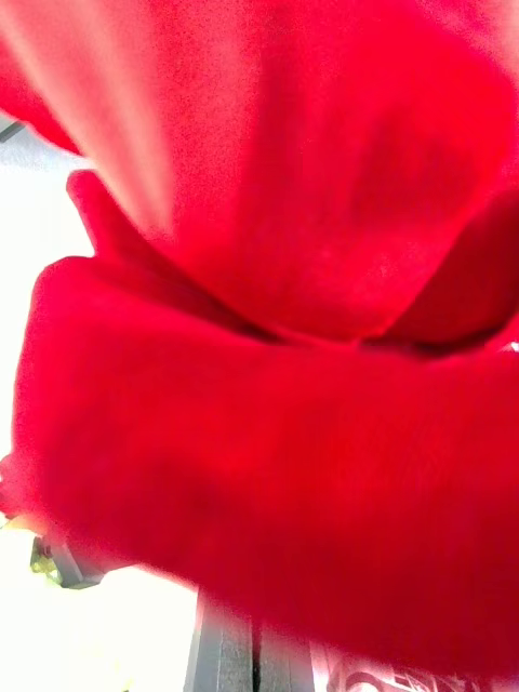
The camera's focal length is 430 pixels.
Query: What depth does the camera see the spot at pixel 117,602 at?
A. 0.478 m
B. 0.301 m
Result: A
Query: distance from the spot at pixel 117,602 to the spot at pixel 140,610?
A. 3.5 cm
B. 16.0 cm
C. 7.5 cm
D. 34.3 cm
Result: A
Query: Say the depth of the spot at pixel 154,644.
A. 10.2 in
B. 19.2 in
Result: B
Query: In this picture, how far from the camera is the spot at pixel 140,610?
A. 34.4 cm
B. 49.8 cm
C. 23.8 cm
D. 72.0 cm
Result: B
